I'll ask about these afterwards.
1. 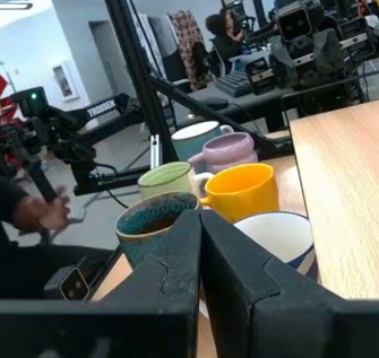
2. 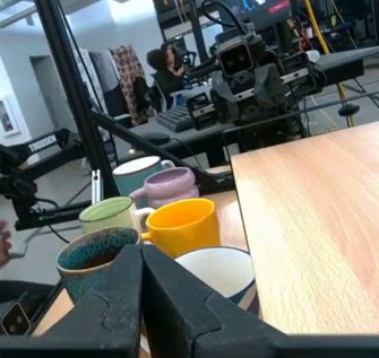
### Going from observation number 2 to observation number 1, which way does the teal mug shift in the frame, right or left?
Right

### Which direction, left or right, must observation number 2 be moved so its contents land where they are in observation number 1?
Right

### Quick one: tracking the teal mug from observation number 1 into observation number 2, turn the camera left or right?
Left

